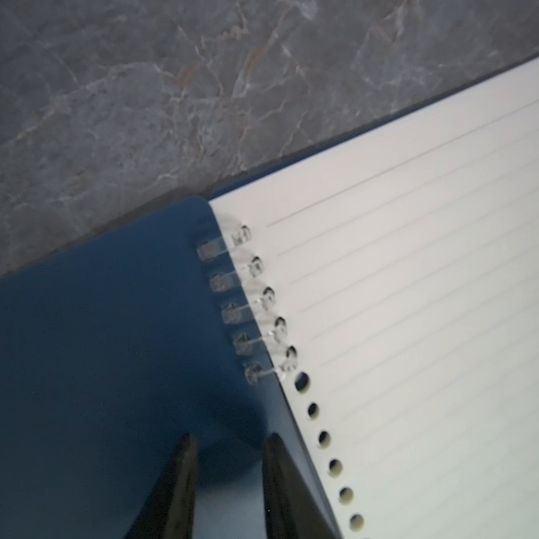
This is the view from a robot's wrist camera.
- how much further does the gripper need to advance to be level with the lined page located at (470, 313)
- 1 in
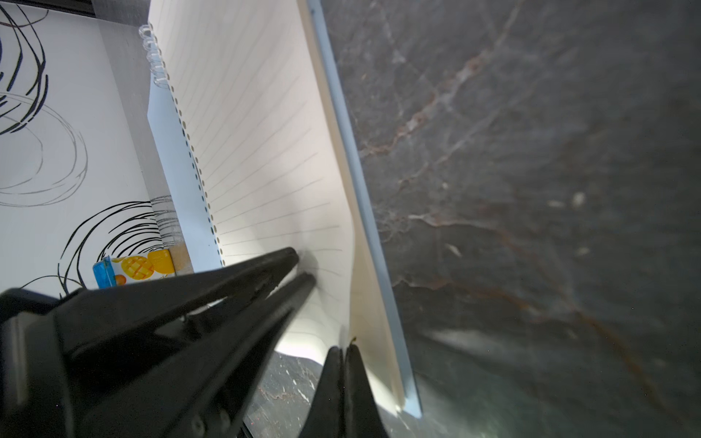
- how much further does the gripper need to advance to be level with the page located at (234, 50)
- 3 in
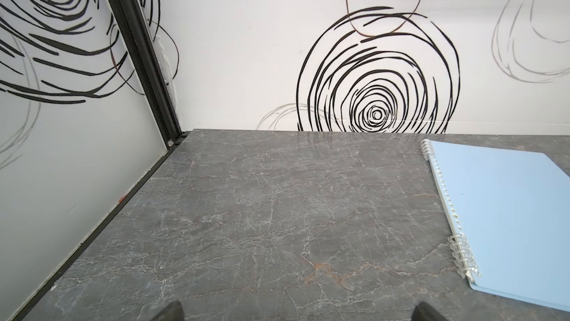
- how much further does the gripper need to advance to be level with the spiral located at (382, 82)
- 16 in
